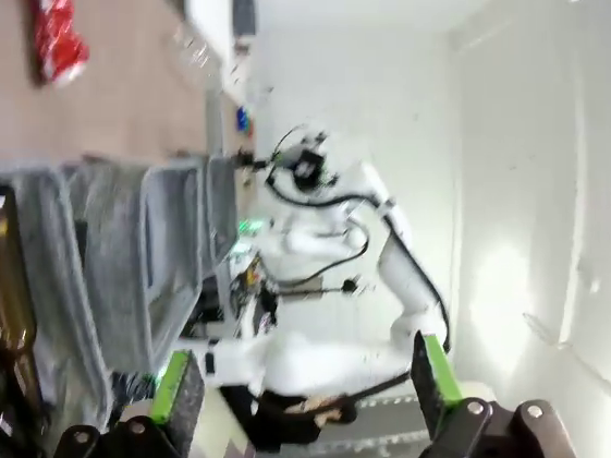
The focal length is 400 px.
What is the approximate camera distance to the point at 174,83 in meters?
0.77

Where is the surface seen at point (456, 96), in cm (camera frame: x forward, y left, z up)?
(345.8, -145.1, 127.3)

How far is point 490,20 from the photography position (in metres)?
2.53

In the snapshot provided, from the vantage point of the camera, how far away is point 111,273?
1.119 ft

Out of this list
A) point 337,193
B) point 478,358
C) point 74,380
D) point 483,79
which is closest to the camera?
point 74,380

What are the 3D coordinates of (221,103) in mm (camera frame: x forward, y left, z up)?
(1805, 398, 607)

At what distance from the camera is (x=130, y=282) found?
348mm

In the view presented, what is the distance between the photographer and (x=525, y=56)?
218.9 cm

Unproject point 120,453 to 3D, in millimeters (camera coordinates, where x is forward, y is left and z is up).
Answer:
(89, 51, -62)

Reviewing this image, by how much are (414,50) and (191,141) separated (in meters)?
3.16

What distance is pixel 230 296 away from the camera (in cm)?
204.7

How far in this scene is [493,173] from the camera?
2901 millimetres

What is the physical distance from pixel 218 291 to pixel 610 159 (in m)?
2.19

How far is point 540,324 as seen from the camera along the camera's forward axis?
2.29m

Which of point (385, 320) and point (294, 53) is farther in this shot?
point (385, 320)

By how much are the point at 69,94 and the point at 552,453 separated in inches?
19.54

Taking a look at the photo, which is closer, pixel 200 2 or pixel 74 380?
pixel 74 380

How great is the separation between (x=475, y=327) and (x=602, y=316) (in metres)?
1.74

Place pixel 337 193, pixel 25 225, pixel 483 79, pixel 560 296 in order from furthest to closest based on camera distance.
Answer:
pixel 483 79
pixel 560 296
pixel 337 193
pixel 25 225

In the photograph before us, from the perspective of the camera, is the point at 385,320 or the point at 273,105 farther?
the point at 385,320

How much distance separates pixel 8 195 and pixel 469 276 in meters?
3.74

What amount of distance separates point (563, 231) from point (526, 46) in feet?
4.04

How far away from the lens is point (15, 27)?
0.26m
